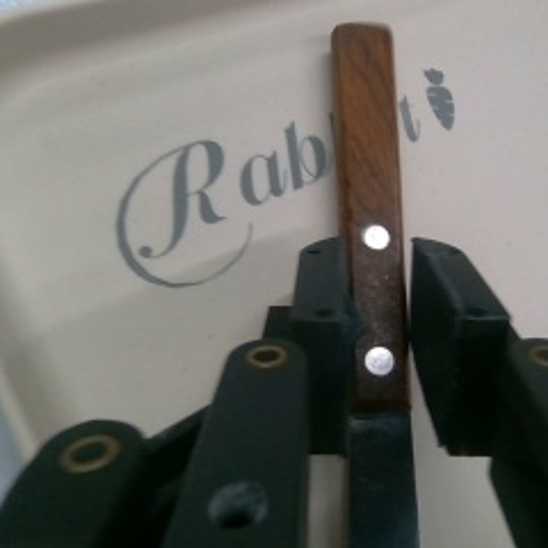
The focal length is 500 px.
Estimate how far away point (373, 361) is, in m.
0.094
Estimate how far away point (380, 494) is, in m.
0.088
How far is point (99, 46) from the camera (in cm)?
11.7
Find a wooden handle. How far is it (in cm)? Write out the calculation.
Location: (364, 92)
Edges: (342, 219), (401, 215)
Size in the image = sqrt((401 - 342)^2 + (219 - 215)^2) = 59 px
Actual size ≈ 1.2 cm
Depth = focal length * actual size / size in the image = 500 * 1.2 / 59 = 10.2 cm
